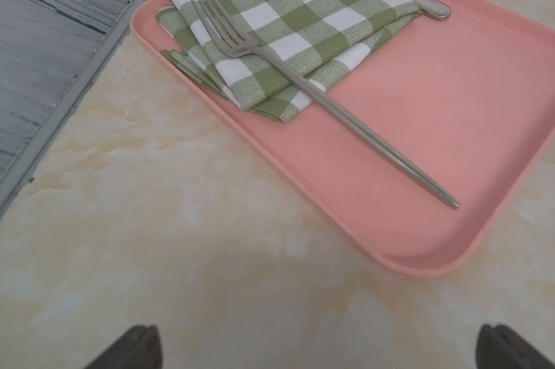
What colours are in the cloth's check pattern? The cloth is checked in green and white.
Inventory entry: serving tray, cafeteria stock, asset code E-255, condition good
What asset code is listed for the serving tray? E-255
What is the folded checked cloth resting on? The tray
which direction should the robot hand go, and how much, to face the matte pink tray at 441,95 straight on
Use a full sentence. In its own frame, the gripper should go toward the matte pink tray at 441,95 by 9.3 cm right and 0.8 cm up.
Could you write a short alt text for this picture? A place setting with a utensil and a folded napkin on a tray, set on a marble-look surface.
